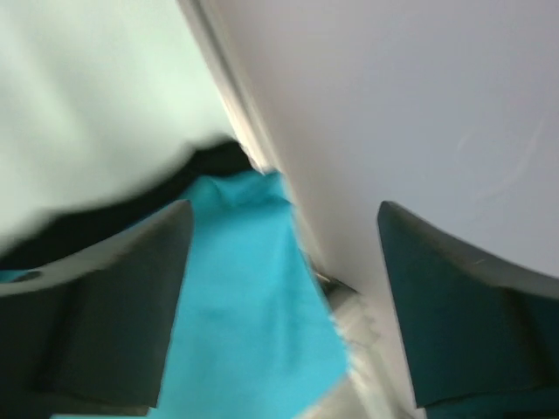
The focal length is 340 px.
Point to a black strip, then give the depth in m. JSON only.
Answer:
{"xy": [214, 161], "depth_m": 0.336}

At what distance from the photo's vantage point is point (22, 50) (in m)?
0.258

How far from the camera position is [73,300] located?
0.072 m

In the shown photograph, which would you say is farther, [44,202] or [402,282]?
[44,202]

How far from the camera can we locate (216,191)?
323mm

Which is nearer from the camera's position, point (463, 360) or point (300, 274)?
point (463, 360)

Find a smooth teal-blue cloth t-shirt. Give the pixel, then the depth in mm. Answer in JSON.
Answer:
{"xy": [245, 315], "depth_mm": 329}

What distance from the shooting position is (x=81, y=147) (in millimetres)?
279

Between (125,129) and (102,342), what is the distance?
254mm

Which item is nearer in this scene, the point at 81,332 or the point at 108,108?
the point at 81,332

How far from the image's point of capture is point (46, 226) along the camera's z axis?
0.268 meters

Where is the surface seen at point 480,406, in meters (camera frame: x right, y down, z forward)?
(0.045, 0.044, 0.077)

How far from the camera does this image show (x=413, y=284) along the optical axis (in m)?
0.110

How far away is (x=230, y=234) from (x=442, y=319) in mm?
244

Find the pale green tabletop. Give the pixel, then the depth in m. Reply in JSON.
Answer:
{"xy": [88, 87], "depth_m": 0.281}

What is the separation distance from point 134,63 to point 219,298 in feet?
0.731

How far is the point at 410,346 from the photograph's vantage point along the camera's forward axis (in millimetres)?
114

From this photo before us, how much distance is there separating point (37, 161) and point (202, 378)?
229 mm

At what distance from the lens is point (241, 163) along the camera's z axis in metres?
0.350

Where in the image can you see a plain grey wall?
[419,97]

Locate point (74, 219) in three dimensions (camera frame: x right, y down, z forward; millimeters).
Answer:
(-172, 6, 278)
